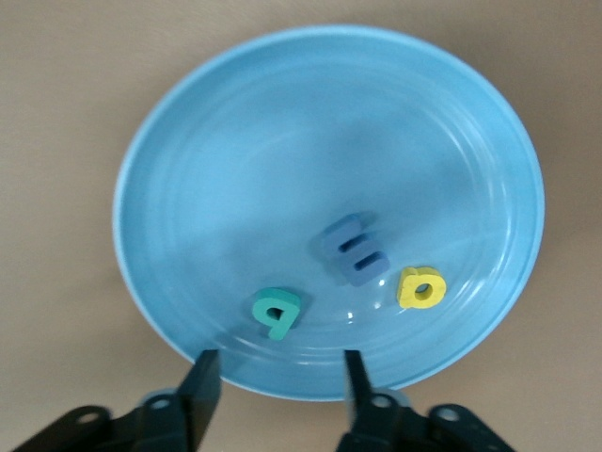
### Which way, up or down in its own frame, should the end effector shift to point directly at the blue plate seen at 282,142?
It's up.

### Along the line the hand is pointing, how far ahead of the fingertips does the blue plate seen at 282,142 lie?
1.0 cm ahead.

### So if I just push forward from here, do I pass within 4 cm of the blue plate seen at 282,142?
no

